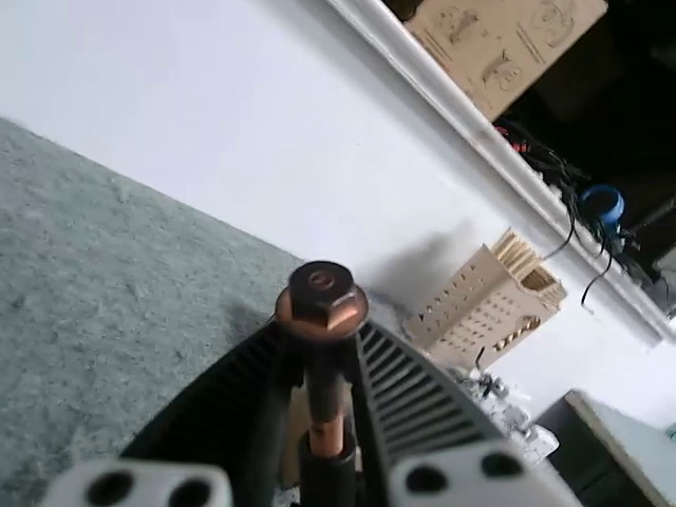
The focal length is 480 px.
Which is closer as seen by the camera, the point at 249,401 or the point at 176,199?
the point at 249,401

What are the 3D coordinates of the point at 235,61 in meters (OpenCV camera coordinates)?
(-0.095, -0.176, 0.438)

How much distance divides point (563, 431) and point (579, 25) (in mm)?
1070

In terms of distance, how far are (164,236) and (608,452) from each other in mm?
1231

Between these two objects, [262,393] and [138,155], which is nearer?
[262,393]

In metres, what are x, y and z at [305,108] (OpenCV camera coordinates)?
(-0.034, -0.152, 0.496)

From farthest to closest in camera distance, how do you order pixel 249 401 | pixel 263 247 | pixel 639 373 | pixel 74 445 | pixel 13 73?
pixel 639 373 > pixel 263 247 > pixel 13 73 > pixel 74 445 > pixel 249 401

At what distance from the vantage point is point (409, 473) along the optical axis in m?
0.08

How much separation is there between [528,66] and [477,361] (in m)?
0.41

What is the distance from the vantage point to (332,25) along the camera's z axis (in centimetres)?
45.2

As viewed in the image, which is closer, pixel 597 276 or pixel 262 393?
pixel 262 393

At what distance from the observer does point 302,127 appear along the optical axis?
509mm

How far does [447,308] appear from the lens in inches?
24.82

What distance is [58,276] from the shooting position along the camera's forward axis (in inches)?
11.09

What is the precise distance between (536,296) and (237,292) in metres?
0.44

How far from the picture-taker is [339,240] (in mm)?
640

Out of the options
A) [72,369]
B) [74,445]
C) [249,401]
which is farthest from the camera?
[72,369]

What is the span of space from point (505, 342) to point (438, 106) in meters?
0.37

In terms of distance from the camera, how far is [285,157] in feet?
1.72

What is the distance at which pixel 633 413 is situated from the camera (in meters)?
1.60

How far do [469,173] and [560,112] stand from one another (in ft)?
0.89

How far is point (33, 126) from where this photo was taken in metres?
0.37

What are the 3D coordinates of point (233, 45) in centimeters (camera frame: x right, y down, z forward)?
(-9.4, -18.6, 42.8)
